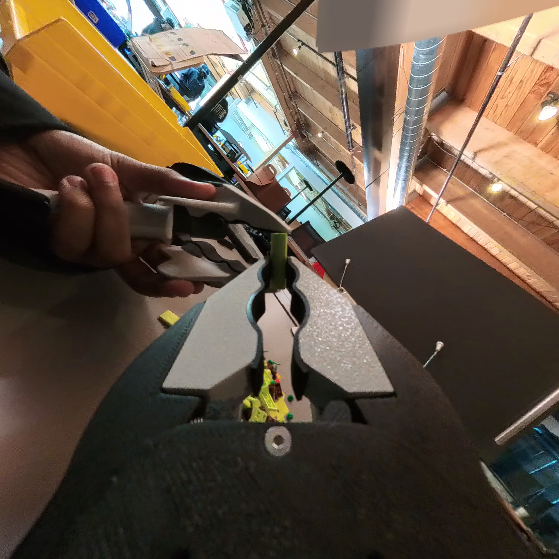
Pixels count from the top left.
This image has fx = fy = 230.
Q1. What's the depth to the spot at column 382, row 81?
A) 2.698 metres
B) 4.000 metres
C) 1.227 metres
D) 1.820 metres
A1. A)

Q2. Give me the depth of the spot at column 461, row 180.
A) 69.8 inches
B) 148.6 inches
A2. B)

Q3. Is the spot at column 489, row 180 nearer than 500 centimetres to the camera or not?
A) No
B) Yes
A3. B)

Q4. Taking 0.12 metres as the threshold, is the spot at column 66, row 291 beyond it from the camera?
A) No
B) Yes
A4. B)

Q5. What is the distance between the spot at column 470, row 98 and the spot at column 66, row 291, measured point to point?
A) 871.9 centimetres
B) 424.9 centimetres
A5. B)

